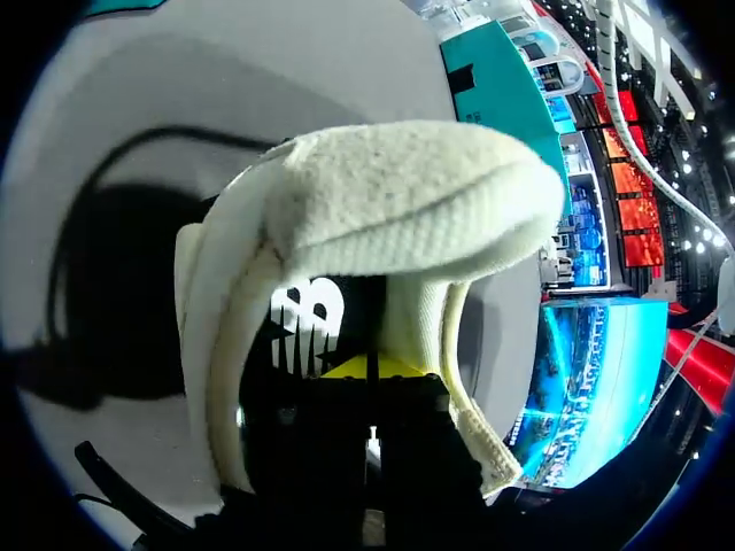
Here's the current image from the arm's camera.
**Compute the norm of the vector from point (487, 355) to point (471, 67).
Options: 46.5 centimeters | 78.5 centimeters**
46.5 centimeters

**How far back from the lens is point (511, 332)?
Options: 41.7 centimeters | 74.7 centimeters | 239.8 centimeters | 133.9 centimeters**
41.7 centimeters

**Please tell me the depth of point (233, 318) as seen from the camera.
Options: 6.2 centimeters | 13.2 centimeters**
6.2 centimeters

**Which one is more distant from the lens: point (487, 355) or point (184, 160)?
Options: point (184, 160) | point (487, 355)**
point (487, 355)

